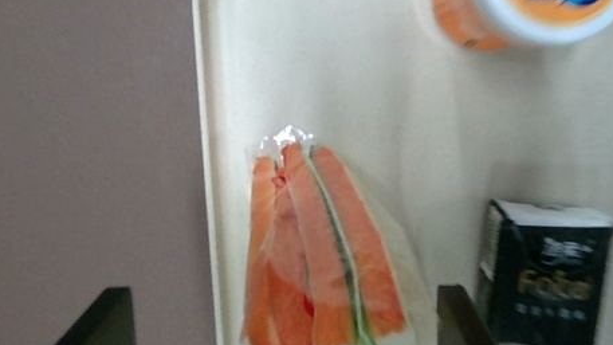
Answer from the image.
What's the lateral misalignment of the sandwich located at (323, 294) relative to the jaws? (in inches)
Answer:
0.4 inches right
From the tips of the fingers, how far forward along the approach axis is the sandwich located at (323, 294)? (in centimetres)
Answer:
1.2 centimetres
